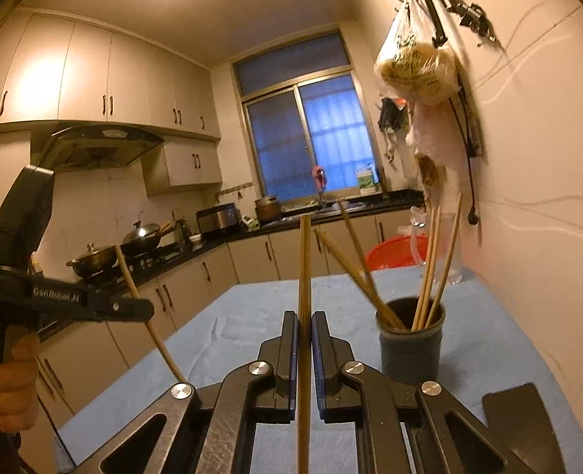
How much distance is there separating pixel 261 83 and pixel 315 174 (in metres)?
1.25

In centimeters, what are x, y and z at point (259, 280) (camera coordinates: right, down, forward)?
(-24.1, 32.9, 187.5)

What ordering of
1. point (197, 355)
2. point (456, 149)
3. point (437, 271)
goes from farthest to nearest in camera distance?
point (456, 149) > point (437, 271) > point (197, 355)

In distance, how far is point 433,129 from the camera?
64.1cm

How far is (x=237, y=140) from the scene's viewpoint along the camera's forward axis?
7.493ft

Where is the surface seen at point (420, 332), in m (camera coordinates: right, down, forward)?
(0.127, 0.092, 0.209)

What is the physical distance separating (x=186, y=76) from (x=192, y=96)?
0.22m

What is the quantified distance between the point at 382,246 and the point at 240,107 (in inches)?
79.42

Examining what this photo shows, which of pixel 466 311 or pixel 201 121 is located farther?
pixel 201 121

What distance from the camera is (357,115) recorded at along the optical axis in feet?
6.77

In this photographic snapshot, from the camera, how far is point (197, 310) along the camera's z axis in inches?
56.18

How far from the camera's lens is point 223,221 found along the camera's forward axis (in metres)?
1.86

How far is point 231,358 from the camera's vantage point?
1.292ft

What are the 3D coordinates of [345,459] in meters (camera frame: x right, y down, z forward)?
(0.051, 0.215, 0.167)

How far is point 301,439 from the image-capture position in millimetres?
92

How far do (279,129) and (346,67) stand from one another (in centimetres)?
91.4

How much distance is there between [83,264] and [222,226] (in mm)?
1076

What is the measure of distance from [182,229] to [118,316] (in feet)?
6.57

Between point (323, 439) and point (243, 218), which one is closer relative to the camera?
point (323, 439)

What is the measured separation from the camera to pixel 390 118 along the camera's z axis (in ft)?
5.09

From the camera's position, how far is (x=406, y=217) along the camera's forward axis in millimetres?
1456

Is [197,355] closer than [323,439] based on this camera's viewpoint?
No

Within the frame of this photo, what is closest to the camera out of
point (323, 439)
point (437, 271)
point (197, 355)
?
point (323, 439)
